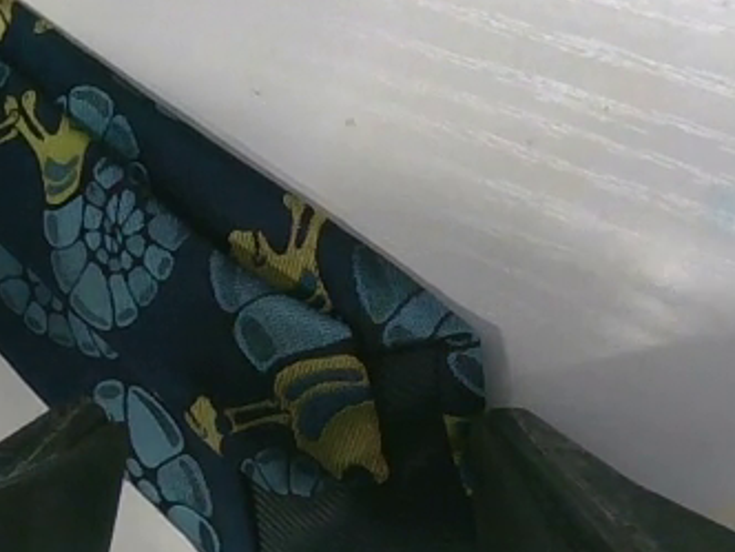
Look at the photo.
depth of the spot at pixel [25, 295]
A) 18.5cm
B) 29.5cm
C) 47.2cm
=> A
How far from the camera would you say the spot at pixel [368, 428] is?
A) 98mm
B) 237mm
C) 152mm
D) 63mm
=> C
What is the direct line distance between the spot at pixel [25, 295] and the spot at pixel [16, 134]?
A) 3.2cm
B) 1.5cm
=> A
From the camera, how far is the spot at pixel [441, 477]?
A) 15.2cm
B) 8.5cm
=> A
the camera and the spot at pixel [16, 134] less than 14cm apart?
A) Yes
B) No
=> B
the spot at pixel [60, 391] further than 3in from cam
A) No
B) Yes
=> B
